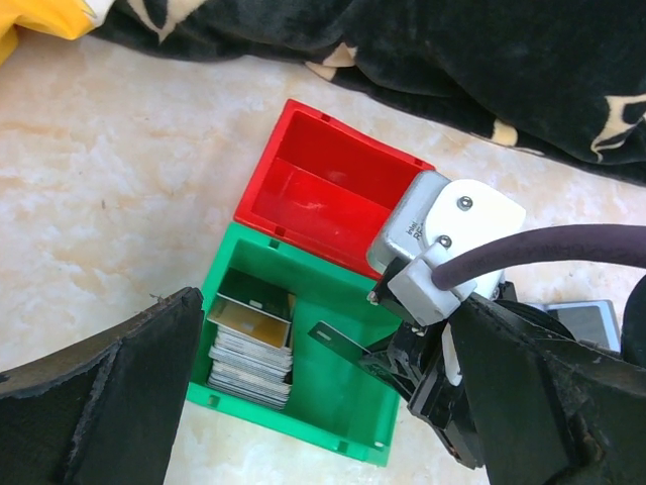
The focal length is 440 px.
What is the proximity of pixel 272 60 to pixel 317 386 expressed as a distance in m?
0.33

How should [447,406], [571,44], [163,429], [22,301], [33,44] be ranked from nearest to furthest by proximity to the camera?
[163,429] < [447,406] < [22,301] < [33,44] < [571,44]

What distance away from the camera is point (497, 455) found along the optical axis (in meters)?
0.11

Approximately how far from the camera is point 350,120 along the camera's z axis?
46.7 cm

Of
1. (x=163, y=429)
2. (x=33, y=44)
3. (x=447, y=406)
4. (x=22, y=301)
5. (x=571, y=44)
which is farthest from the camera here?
(x=571, y=44)

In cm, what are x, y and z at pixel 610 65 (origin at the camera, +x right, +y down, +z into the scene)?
(29.6, -18.3, 44.2)

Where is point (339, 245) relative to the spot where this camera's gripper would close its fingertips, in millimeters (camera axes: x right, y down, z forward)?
(14, -17, 262)

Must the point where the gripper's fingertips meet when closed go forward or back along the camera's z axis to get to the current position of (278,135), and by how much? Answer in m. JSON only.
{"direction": "forward", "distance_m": 0.189}

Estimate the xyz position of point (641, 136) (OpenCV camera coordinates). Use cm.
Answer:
(42.7, -14.1, 57.5)

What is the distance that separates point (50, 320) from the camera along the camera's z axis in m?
0.32

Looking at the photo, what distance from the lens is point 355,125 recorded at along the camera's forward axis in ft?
1.53

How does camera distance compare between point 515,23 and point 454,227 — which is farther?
point 515,23

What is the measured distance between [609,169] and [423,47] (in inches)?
12.54

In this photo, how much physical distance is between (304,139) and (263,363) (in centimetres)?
19.3

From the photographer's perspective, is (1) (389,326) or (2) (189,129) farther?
(2) (189,129)

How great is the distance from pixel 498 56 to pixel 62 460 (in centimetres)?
47.8

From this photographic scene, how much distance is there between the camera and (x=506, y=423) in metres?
0.11

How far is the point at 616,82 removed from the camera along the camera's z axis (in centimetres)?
45.4

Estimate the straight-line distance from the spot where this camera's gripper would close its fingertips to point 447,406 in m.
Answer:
0.08

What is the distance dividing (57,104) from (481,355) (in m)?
0.41

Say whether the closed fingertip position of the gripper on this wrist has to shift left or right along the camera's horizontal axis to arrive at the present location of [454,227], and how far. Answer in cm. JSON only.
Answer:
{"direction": "right", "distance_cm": 4.6}

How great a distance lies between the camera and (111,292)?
1.122ft

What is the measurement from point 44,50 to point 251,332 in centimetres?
32.5

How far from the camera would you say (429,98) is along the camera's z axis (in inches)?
19.54

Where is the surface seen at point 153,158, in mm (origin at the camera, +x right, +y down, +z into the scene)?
(-150, -75, 388)

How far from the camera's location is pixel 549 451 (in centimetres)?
8.5

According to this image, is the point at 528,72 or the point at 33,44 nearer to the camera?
the point at 33,44
